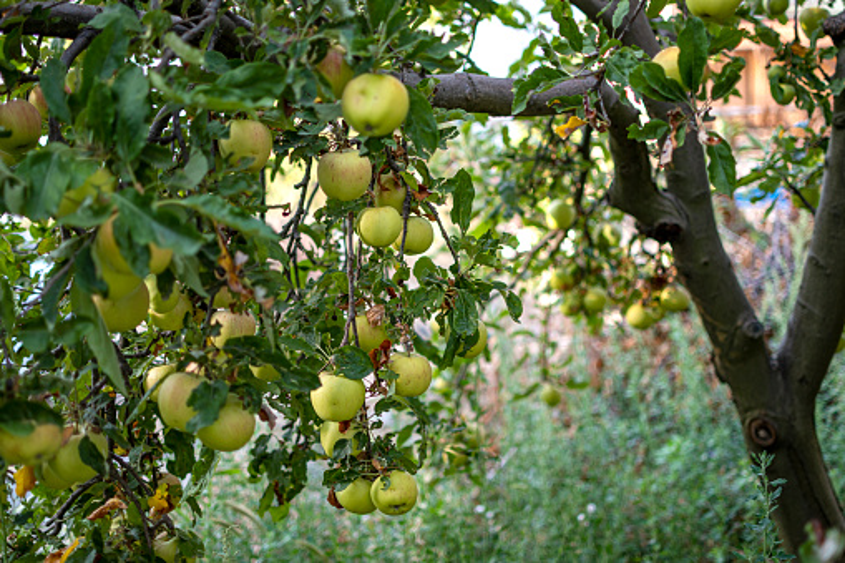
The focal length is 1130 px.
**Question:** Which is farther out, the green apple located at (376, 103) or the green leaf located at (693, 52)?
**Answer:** green leaf

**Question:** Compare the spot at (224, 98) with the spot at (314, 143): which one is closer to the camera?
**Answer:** spot at (224, 98)

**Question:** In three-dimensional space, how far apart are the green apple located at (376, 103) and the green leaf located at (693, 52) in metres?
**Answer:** 0.43

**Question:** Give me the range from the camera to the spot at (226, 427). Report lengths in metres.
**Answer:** 1.17

